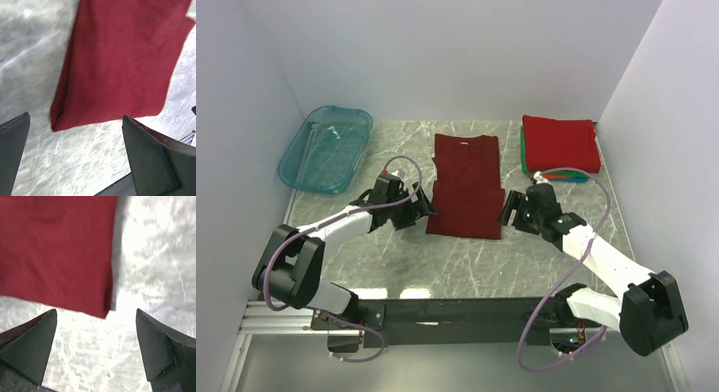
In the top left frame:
The maroon t-shirt @ (x=119, y=61): left or right of the hand? Tell me briefly.

That's right.

tcp to the maroon t-shirt @ (x=119, y=61) along the approach axis, how far
Report lengths in centimetres. Tell me briefly.

9 cm along the approach axis.

